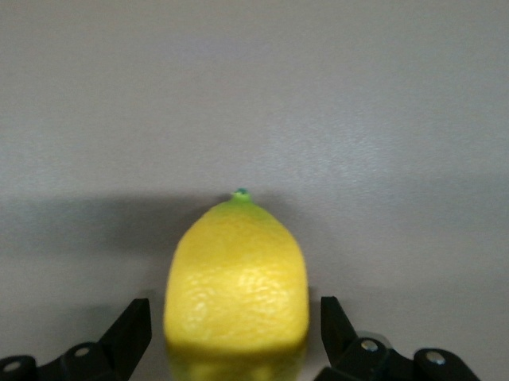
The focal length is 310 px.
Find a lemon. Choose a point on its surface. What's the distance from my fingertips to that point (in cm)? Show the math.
Where the fingertips would meet: at (236, 303), depth ≈ 16.4 cm
Lemon: at (237, 303), depth ≈ 10.5 cm
Ahead = object depth - fingertip depth = 10.5 - 16.4 = -5.9 cm
Right of the fingertips ≈ 0.4 cm
Down from the fingertips ≈ -2.1 cm
Total distance = √(ahead² + right² + down²) = √((-5.9)² + 0.4² + (-2.1)²) = 6.3 cm
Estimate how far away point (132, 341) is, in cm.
12.8
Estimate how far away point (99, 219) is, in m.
0.157
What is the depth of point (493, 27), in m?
0.162
